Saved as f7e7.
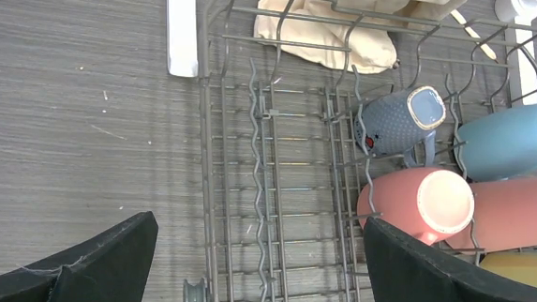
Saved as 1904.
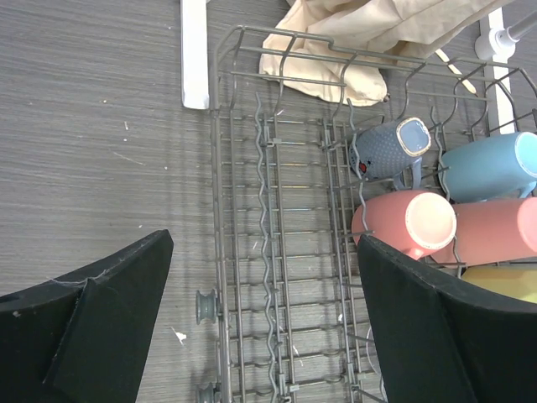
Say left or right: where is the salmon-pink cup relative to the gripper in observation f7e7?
right
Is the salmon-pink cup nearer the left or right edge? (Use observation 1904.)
right
